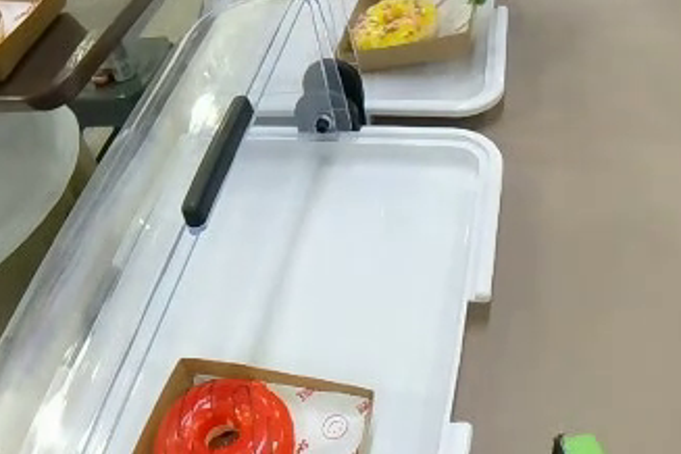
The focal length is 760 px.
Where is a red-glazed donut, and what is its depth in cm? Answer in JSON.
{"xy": [225, 448], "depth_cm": 46.9}
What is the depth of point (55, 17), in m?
0.594
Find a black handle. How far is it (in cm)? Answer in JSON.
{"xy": [221, 153], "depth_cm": 40.2}
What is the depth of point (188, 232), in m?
0.407
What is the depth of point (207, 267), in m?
0.614
